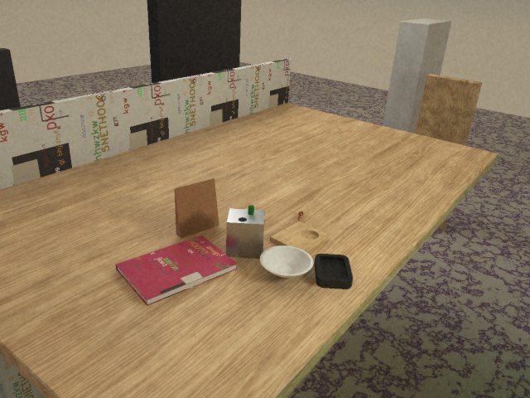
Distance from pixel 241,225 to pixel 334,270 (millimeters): 186mm
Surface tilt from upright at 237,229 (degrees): 0°
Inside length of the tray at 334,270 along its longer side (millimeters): 67mm
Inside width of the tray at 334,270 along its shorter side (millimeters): 45mm
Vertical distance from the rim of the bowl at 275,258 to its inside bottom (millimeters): 23mm
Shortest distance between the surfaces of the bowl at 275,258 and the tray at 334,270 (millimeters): 10mm
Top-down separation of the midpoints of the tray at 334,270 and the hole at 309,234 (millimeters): 123mm
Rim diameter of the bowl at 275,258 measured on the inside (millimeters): 86mm
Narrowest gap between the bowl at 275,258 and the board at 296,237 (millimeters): 18mm
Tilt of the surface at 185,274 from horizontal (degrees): 0°
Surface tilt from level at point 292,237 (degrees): 0°
